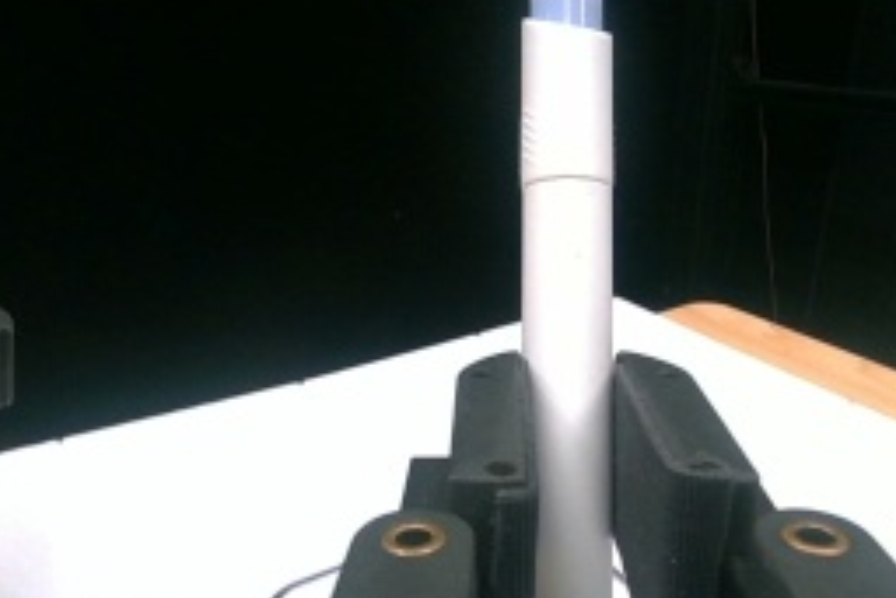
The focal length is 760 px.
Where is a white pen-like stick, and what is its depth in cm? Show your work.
Position in the image: (565, 47)
Edges: (533, 382), (610, 382)
Size in the image = 610 − 533 = 77 px
Real size ≈ 1.0 cm
Depth = focal length × real size ÷ size in the image = 760 × 1.0 ÷ 77 = 9.9 cm
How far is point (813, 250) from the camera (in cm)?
148.5
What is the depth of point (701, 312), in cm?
61.1
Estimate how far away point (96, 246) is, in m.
0.854
